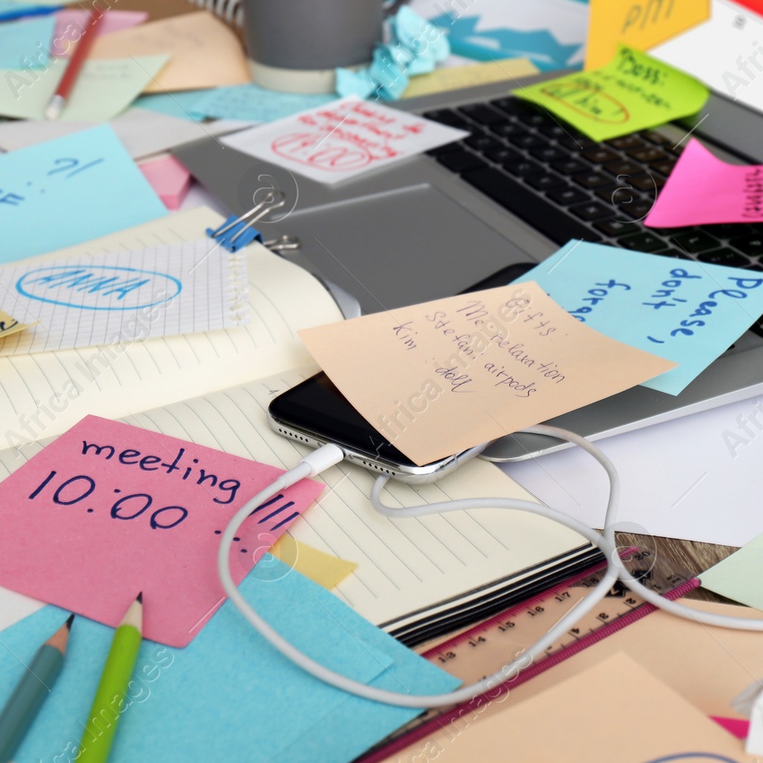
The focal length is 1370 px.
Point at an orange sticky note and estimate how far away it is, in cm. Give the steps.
Location: (473, 367)
Edge pixels: (327, 372), (674, 363)
Apparent span = √((674 − 327)² + (372 − 363)²) = 347 px
Real span ≈ 9.7 cm
Depth = focal length × real span ÷ apparent span = 1370 × 9.7 ÷ 347 = 38.3 cm
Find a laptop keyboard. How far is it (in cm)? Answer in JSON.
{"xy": [626, 195], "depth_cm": 50.1}
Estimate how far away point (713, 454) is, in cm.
38.8
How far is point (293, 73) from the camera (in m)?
0.636
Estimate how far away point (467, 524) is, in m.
0.346
